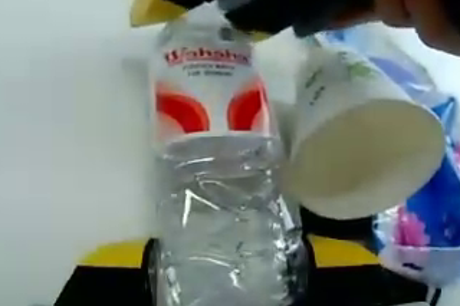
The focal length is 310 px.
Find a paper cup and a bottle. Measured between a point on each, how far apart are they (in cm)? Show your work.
Paper cup: at (365, 145), depth ≈ 10.6 cm
Bottle: at (232, 252), depth ≈ 9.4 cm
Offset in the image plane ≈ 6.1 cm
Depth offset = 10.6 - 9.4 = 1.2 cm
Distance = sqrt(offset in the image plane^2 + depth offset^2) = sqrt(6.1^2 + 1.2^2) = 6.2 cm
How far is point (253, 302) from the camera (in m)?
0.089
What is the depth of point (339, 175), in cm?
11.5
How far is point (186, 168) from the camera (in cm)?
10.6
